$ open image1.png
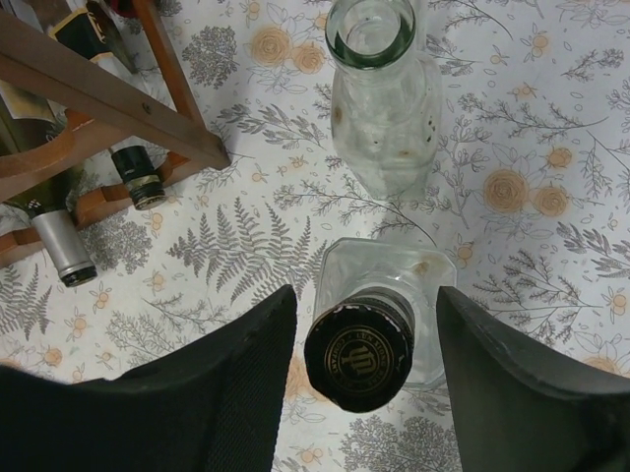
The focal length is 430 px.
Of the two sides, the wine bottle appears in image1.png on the left.
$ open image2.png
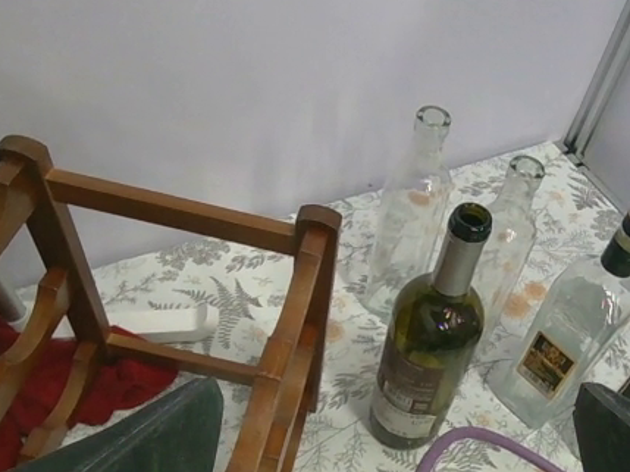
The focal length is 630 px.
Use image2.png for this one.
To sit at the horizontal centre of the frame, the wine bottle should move left.
